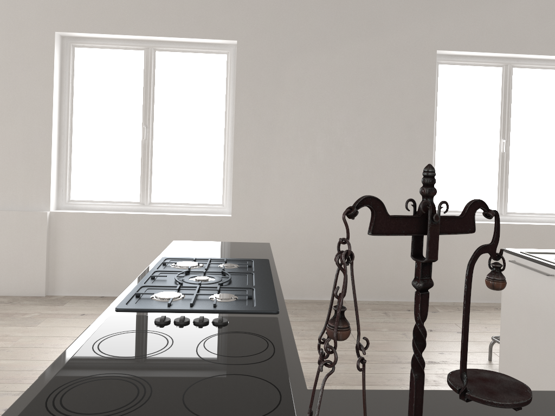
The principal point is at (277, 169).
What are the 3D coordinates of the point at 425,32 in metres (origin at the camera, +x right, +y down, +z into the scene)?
(1.52, -1.41, 4.92)

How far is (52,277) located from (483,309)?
4256 mm

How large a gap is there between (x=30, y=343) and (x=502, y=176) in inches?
185

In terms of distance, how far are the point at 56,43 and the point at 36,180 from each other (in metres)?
1.37

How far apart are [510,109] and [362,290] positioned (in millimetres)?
2520

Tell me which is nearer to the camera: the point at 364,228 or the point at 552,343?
the point at 552,343

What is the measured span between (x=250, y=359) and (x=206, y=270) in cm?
97

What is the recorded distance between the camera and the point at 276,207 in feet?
15.9

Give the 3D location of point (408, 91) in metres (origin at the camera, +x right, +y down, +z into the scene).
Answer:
(1.35, -0.80, 4.92)

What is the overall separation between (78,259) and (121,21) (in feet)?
7.84

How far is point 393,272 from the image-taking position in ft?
16.2

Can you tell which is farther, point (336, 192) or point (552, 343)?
point (336, 192)

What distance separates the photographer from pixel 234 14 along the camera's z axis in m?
4.81

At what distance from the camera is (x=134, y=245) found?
4.78 meters

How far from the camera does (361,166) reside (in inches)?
193

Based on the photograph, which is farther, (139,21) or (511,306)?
(139,21)

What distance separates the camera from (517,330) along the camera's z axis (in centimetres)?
280

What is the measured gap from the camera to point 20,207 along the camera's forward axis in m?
4.71

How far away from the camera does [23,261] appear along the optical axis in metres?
4.65

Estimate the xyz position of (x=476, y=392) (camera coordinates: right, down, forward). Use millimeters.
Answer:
(356, 399, 858)

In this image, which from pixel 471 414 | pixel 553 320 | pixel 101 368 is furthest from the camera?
pixel 553 320

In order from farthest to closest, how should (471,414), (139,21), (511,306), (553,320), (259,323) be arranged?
(139,21) > (511,306) > (553,320) > (259,323) > (471,414)

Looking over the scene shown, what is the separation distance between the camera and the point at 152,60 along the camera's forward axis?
492 centimetres
